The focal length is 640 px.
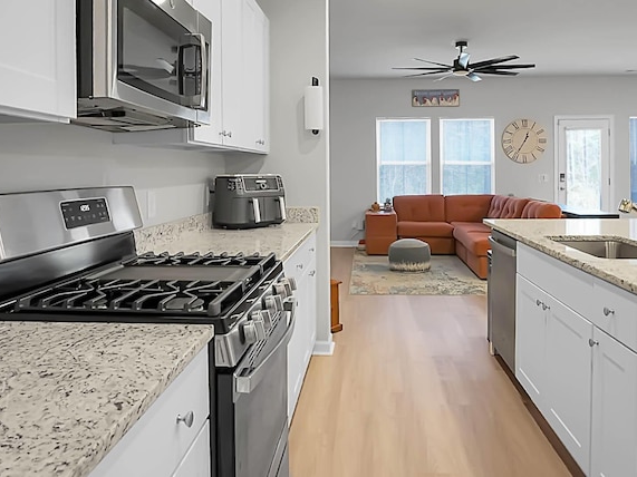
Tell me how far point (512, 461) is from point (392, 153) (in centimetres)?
803

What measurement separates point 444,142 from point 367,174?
4.34ft

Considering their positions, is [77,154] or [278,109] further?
[278,109]

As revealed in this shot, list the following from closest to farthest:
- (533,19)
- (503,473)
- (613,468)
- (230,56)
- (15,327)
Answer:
(15,327) → (613,468) → (503,473) → (230,56) → (533,19)

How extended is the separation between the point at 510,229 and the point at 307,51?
1675 mm

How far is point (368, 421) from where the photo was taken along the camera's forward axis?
307 cm

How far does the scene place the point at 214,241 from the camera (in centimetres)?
309

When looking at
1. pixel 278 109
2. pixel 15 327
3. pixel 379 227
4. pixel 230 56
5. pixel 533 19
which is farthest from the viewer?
pixel 379 227

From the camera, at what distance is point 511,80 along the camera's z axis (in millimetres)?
9964

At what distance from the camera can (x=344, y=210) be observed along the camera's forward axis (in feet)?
33.9

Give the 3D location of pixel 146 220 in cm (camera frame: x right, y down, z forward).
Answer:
(-74, -8, 278)

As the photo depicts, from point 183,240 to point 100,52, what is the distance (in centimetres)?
166

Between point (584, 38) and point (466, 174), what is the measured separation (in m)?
3.28

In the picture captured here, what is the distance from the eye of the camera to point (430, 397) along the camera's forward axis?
3.41m

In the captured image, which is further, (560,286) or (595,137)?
(595,137)

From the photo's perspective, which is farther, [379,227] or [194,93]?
[379,227]

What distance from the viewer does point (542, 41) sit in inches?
291

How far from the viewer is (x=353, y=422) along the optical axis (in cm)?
306

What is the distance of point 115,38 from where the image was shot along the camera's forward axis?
1.64 m

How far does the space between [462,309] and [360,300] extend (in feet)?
3.15

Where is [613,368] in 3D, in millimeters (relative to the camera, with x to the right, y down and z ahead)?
(909, 401, 1969)

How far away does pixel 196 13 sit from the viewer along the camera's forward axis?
2.31 metres

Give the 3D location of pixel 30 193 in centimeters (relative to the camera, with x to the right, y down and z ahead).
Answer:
(-77, -12, 172)
